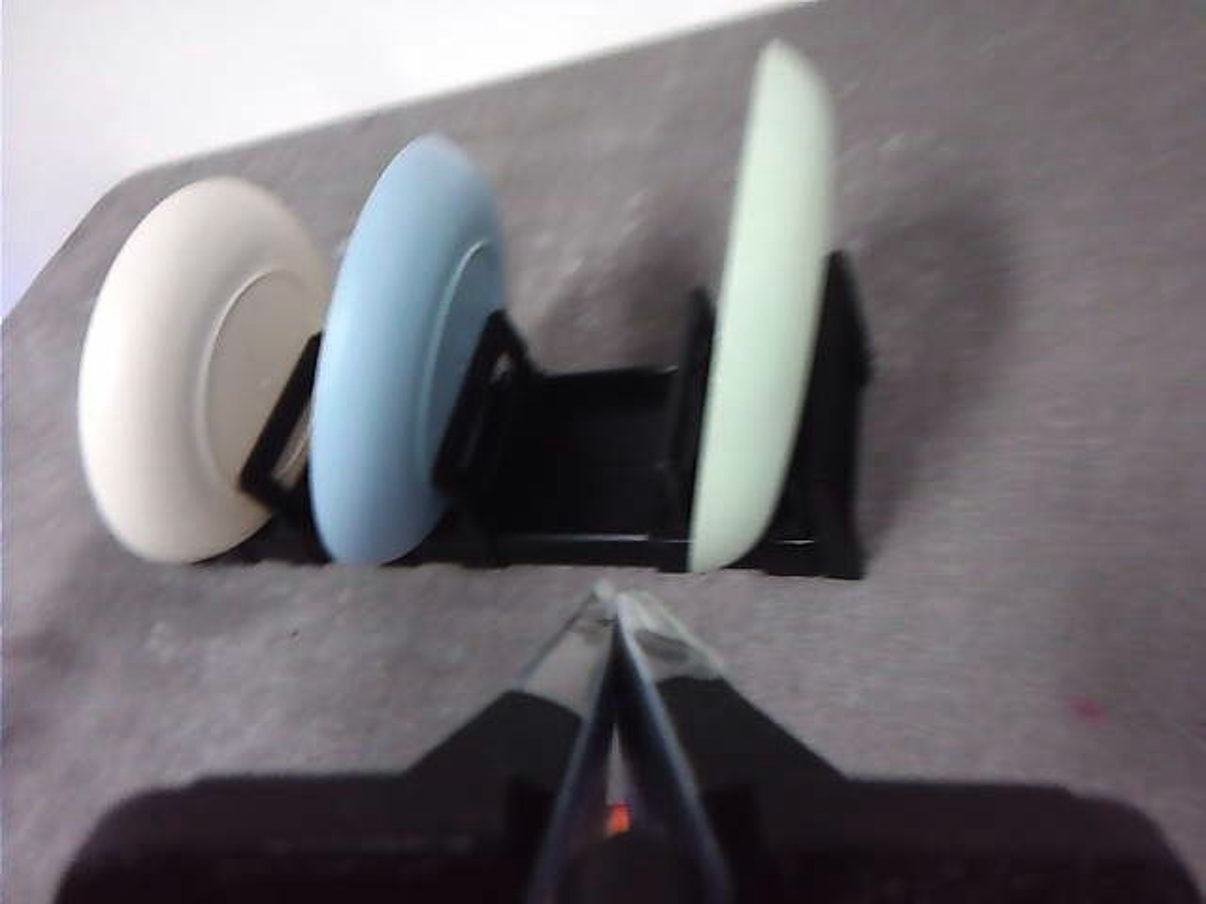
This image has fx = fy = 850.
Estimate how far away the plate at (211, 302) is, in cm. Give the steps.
True size ~ 19.4 cm
Opposite edges: (141, 554), (244, 182)
Apparent size = sqrt((244 - 141)**2 + (554 - 182)**2) = 386 px
Distance = focal length * true size / apparent size = 850 * 19.4 / 386 = 42.7 cm
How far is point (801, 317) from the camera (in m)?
0.247
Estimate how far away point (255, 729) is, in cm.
43.0
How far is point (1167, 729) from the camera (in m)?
0.286
